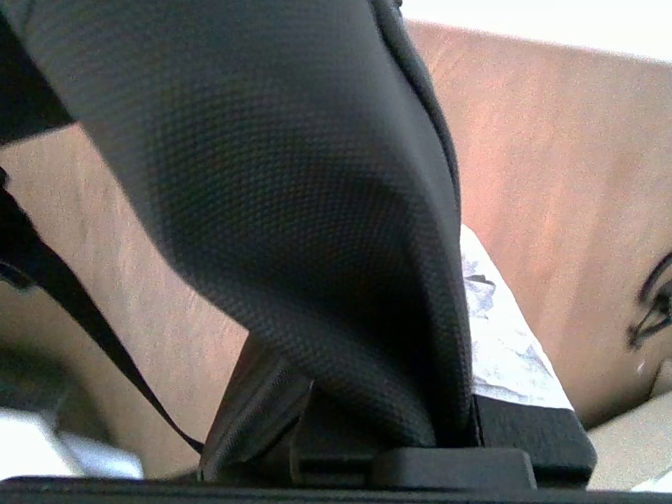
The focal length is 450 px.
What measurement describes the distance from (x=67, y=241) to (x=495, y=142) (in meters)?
0.807

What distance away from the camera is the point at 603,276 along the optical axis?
1310mm

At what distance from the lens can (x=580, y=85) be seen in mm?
1020

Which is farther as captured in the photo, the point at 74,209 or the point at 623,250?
the point at 623,250

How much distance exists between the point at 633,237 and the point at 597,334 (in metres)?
0.330

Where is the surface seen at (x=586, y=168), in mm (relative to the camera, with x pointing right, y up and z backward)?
(653, 219, -1122)

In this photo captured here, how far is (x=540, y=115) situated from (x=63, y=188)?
93.0cm

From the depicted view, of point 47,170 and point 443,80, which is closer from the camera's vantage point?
point 47,170

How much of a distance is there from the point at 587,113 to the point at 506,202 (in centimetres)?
31.8

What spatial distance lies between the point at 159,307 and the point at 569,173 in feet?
3.232

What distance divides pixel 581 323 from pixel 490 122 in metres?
0.768

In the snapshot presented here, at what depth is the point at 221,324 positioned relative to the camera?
769mm

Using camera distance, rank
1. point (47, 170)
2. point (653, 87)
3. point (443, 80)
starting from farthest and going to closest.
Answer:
point (653, 87) > point (443, 80) > point (47, 170)

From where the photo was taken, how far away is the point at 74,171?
0.615m

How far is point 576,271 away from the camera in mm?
1238

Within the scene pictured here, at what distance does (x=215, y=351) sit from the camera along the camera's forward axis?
0.778 metres

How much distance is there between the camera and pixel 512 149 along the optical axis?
98.4 centimetres

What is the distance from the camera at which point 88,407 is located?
717mm

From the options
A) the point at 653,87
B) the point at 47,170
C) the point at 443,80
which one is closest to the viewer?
the point at 47,170

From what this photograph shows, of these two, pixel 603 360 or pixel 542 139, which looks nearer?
pixel 542 139

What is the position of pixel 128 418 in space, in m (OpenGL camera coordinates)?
(-0.332, -0.268, -0.749)

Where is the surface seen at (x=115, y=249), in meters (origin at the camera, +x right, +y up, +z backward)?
(-0.311, 0.003, -0.664)

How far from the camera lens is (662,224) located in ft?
4.513
